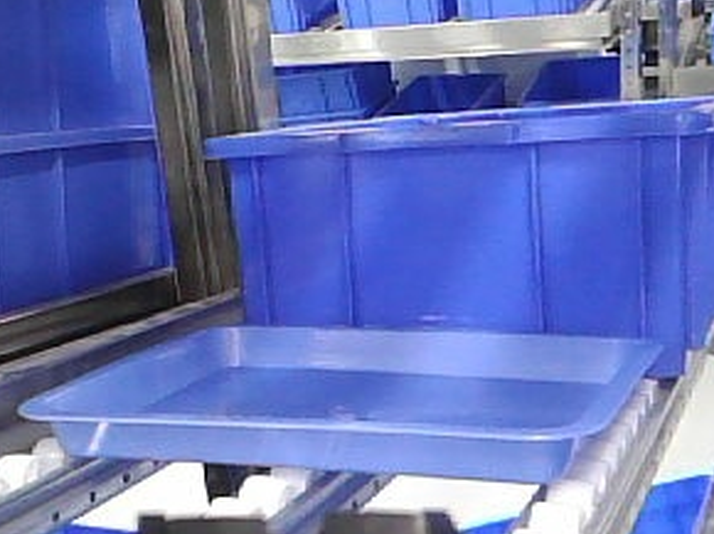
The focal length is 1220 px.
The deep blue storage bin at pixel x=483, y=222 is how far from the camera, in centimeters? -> 77.9 centimeters
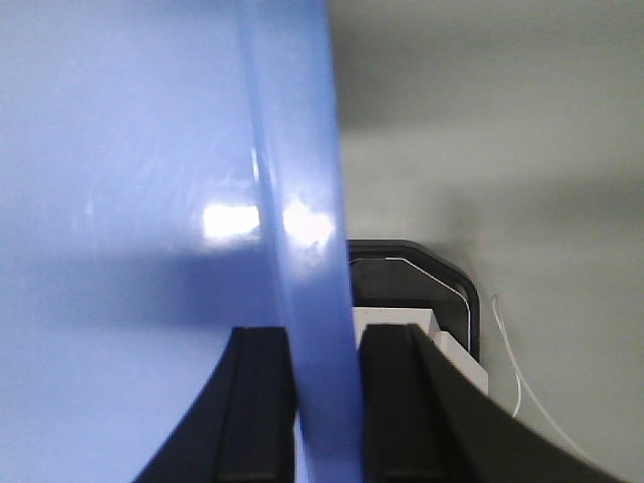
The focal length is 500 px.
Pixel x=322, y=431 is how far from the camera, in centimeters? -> 9.8 centimeters
